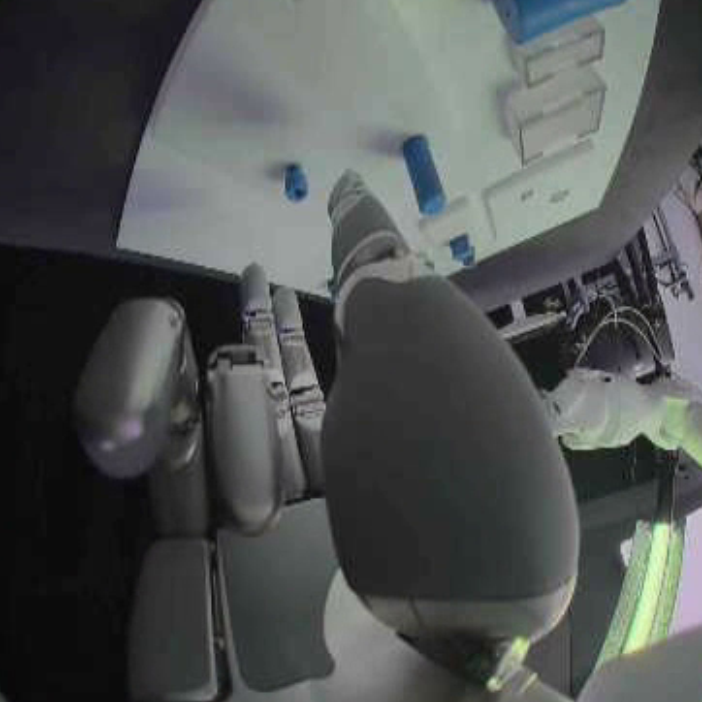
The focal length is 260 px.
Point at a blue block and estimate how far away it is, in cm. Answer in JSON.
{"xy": [429, 192], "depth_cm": 12.7}
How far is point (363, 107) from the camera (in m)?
0.119
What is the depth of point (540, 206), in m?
0.226
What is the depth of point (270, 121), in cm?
11.3
